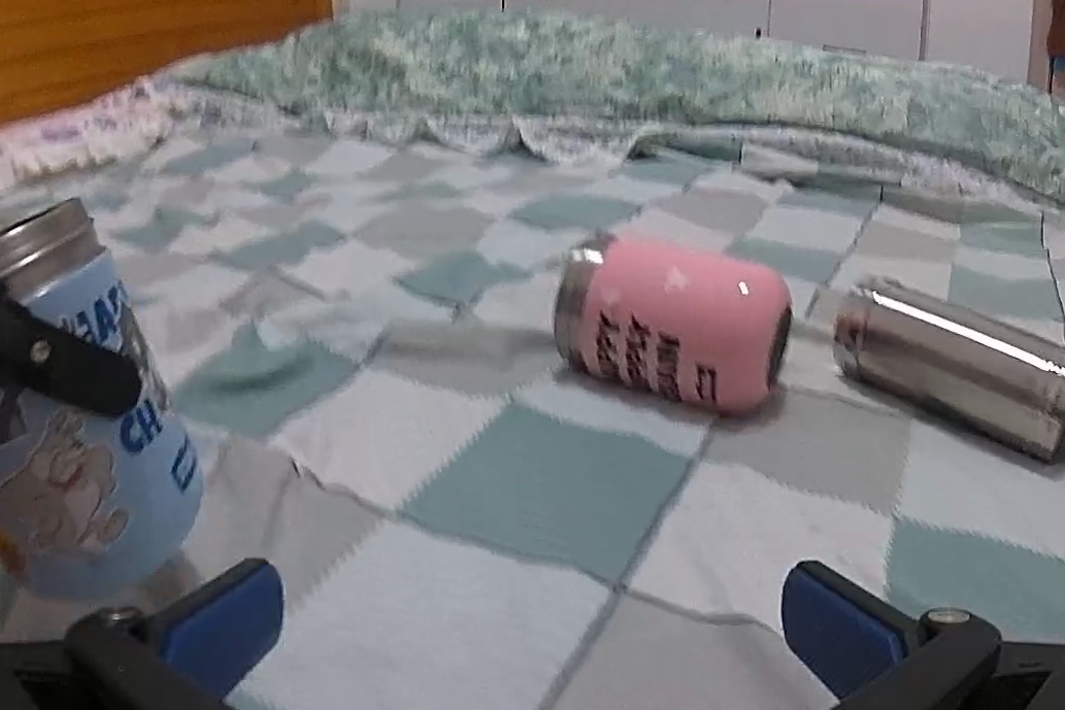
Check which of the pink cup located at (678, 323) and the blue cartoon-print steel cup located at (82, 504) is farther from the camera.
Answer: The pink cup, it's more distant.
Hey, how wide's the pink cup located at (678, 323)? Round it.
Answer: roughly 8 centimetres
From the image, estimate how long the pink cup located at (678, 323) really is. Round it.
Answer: 12 centimetres or so.
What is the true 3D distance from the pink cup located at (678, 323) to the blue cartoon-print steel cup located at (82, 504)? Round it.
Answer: Approximately 28 centimetres.
